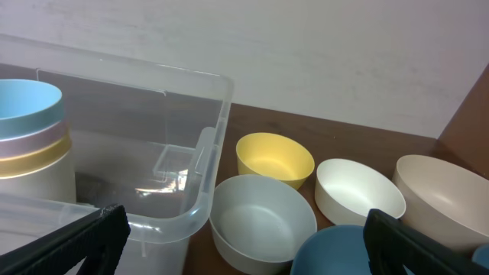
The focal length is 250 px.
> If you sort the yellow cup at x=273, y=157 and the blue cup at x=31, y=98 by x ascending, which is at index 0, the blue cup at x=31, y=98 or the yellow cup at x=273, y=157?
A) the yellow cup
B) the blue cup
B
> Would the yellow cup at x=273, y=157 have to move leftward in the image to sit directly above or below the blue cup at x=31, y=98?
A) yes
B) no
A
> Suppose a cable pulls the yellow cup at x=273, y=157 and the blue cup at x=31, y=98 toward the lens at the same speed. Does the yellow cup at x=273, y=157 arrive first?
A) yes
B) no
B
